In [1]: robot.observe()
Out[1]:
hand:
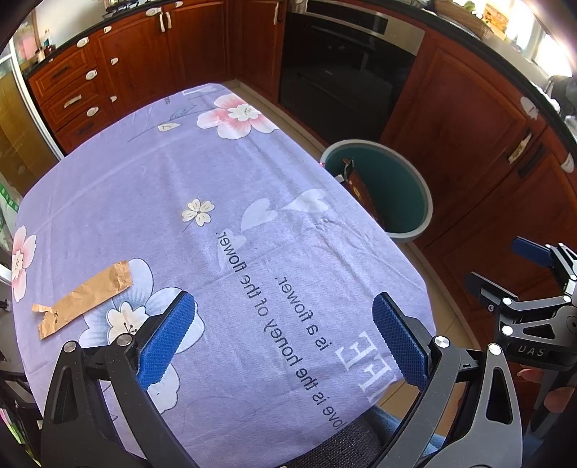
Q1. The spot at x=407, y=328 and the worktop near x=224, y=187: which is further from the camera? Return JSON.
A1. {"result": "worktop near x=224, y=187"}

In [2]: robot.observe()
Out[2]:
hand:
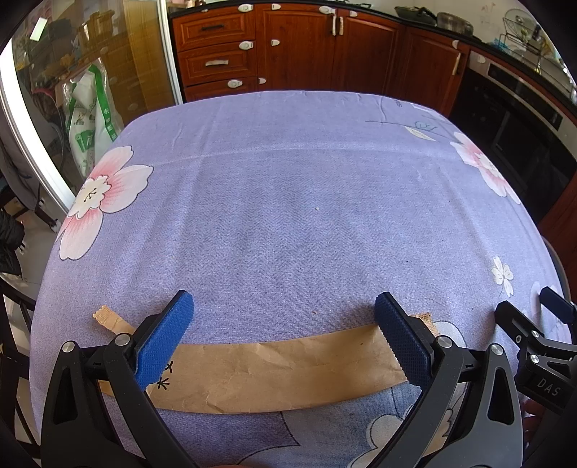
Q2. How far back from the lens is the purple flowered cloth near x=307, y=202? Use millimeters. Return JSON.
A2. {"result_mm": 159}

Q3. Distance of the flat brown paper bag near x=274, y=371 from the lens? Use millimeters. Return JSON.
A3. {"result_mm": 91}

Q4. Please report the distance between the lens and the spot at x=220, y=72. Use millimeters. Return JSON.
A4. {"result_mm": 917}

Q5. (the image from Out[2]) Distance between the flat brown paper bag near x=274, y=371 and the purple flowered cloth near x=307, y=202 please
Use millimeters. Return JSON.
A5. {"result_mm": 113}

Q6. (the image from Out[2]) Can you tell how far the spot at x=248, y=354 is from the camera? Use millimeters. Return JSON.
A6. {"result_mm": 95}

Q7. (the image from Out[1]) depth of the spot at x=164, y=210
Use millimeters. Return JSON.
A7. {"result_mm": 248}

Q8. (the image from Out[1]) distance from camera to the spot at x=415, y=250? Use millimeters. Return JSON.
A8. {"result_mm": 762}

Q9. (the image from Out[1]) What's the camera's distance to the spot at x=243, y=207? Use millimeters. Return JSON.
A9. {"result_mm": 258}

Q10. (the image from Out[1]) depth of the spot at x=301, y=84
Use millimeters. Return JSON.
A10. {"result_mm": 812}

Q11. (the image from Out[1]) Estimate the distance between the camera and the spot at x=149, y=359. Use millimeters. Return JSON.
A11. {"result_mm": 61}

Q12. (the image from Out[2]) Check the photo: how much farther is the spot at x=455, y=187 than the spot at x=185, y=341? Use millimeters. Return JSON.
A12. {"result_mm": 78}

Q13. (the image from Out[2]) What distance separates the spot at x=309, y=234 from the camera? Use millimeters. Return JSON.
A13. {"result_mm": 142}

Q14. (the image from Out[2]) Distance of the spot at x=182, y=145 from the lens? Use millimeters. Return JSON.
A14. {"result_mm": 210}

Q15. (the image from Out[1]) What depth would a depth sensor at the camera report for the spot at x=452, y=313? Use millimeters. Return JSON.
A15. {"result_mm": 678}

